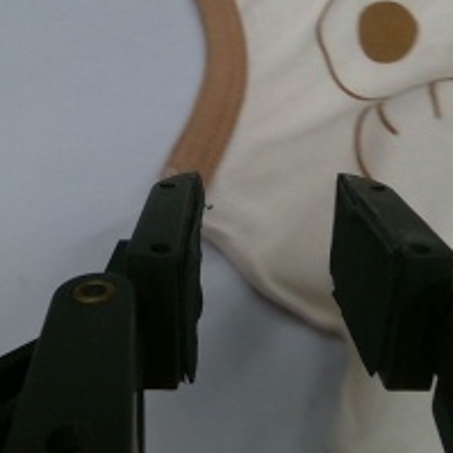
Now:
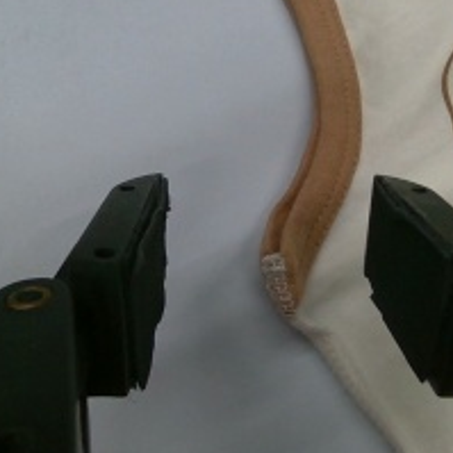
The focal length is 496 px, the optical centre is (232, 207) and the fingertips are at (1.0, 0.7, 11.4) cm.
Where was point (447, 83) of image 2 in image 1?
[321, 29]
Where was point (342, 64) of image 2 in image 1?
[230, 21]
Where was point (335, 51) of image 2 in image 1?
[224, 10]
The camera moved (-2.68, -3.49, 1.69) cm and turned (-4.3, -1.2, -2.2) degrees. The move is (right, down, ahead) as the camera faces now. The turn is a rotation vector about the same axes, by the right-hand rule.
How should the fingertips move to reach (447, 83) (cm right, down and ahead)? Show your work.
Match in image 1: (321, 29)
Lens distortion: small
Corrected for the turn = (321, 29) rotated by (4.3, 1.2, 2.2) degrees = (342, -11)
Parallax in x = 342 - 447 = -105 px
Pixels from centre = 342 - 232 = 110 px
Depth = (focal length * move right - pixels from centre * move ahead) / parallax = (496 * (-2.68) - 110 * 1.69) / (-105) = (-1329.28 - 185.9) / (-105) = -1515.18 / (-105) = 14.4 cm
Right of the camera = (x - centre x) * depth / focal length = (447 - 232) * 14.4 / 496 = 6.2 cm
Down from the camera = (y - centre y) * depth / focal length = (83 - 207) * 14.4 / 496 = -3.6 cm
Offset = (right, down, depth) - fingertips = (6.2, -3.6, 14.4) - (1.0, 0.7, 11.4) = (5.2, -4.3, 3.0) cm
Between the fingers? no
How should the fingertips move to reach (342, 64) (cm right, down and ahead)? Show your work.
Match in image 1: (230, 21)
Lens distortion: small
Corrected for the turn = (230, 21) rotated by (4.3, 1.2, 2.2) degrees = (249, -23)
Parallax in x = 249 - 342 = -93 px
Pixels from centre = 249 - 232 = 17 px
Depth = (focal length * move right - pixels from centre * move ahead) / parallax = (496 * (-2.68) - 17 * 1.69) / (-93) = (-1329.28 - 28.73) / (-93) = -1358.01 / (-93) = 14.6 cm
Right of the camera = (x - centre x) * depth / focal length = (342 - 232) * 14.6 / 496 = 3.2 cm
Down from the camera = (y - centre y) * depth / focal length = (64 - 207) * 14.6 / 496 = -4.2 cm
Offset = (right, down, depth) - fingertips = (3.2, -4.2, 14.6) - (1.0, 0.7, 11.4) = (2.2, -4.9, 3.2) cm
Between the fingers? no
